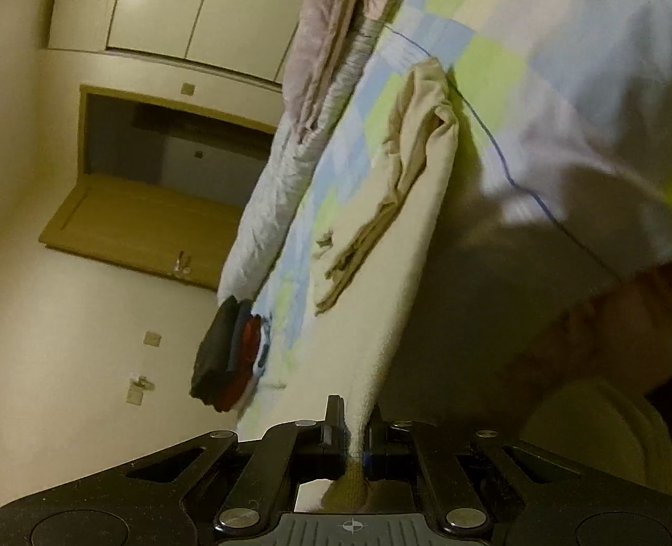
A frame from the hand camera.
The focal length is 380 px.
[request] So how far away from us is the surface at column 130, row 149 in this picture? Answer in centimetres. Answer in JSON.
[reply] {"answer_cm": 327.0}
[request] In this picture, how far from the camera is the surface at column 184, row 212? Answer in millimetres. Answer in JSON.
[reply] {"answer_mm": 2651}
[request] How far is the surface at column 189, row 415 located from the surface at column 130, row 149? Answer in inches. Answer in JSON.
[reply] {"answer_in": 105.3}
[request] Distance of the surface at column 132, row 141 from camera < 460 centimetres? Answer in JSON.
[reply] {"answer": true}
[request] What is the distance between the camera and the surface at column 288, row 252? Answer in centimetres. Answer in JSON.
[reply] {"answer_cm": 117.6}
